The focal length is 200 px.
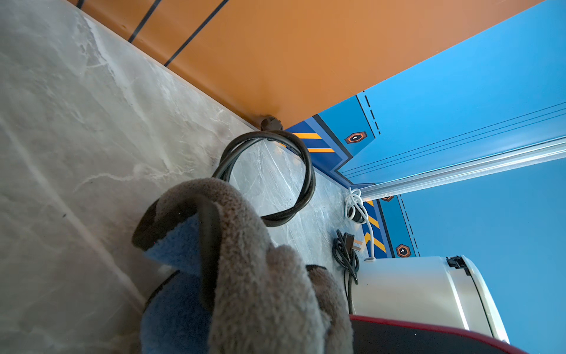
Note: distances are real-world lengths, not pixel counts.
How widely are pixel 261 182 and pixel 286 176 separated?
0.262 ft

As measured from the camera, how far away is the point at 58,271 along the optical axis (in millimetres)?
105

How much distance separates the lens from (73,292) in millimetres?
108

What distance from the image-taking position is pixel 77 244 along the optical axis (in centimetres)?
11.4

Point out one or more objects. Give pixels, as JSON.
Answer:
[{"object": "grey-and-blue cloth", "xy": [245, 260]}]

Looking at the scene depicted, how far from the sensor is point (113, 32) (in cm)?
16.7

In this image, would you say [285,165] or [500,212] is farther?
[500,212]

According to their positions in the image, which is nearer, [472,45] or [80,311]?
[80,311]

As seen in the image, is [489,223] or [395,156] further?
[489,223]

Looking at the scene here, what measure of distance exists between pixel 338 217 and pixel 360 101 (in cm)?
30.7

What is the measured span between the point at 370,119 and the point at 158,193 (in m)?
0.36

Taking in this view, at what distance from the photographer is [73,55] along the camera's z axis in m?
0.14

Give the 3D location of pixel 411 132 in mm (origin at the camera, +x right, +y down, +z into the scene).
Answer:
(296, -85, 437)

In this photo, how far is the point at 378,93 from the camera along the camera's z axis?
0.31 meters

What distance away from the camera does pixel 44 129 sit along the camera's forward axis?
11.5 cm

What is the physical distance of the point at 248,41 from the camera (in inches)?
8.08

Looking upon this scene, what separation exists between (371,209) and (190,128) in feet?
2.63

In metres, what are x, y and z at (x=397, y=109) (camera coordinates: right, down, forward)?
(0.214, -0.106, 0.351)
